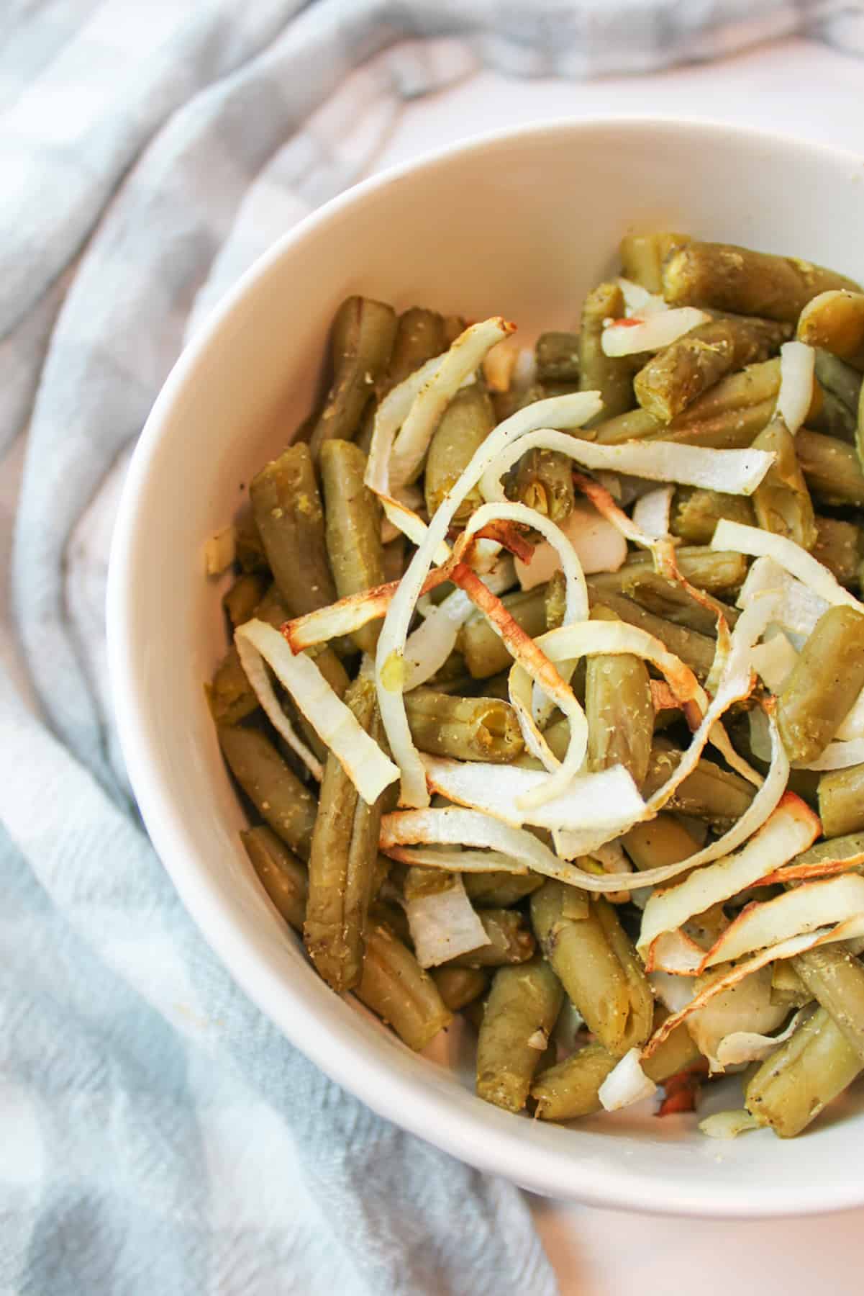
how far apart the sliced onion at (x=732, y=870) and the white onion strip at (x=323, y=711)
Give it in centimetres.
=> roughly 7.1 cm
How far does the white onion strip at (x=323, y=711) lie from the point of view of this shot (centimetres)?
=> roughly 28.6 cm
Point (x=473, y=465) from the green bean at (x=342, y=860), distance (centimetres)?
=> roughly 6.9 cm
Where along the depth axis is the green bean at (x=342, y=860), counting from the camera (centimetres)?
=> roughly 27.9 cm
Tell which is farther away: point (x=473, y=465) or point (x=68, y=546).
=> point (x=68, y=546)
